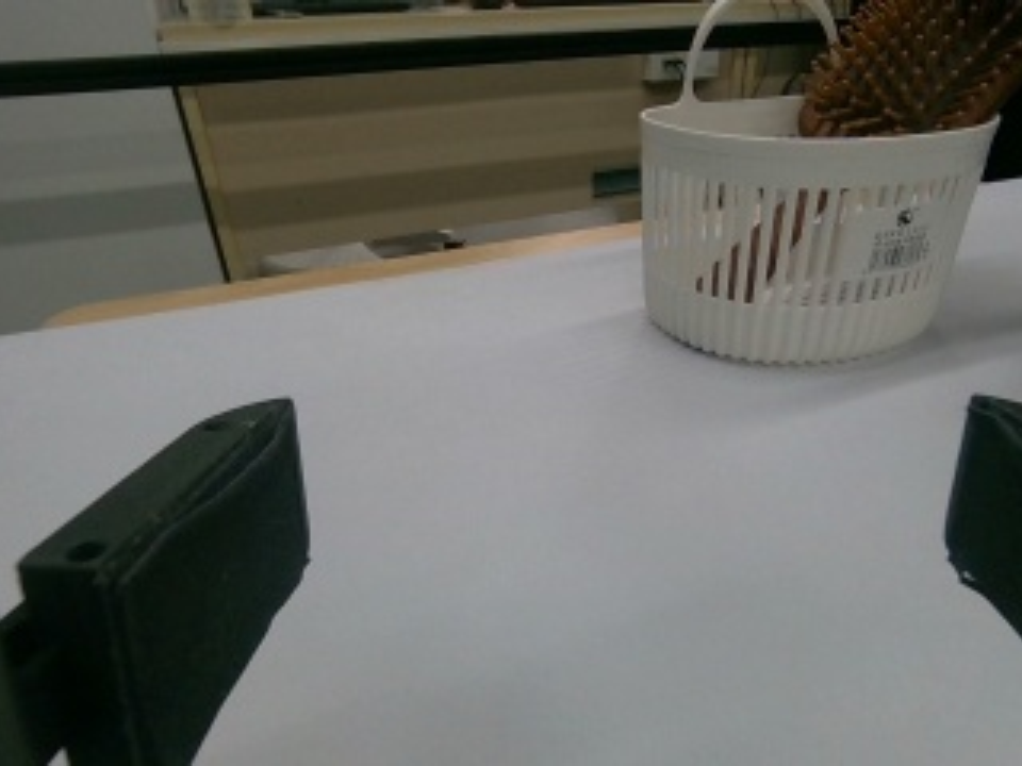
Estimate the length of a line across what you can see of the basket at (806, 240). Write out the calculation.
Actual span ≈ 15.5 cm
Edges: (643, 144), (951, 277)
Apparent span = √((951 - 643)² + (277 - 144)²) = 335 px
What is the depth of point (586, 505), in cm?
23.7
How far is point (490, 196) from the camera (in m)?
1.514
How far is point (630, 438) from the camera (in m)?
0.272
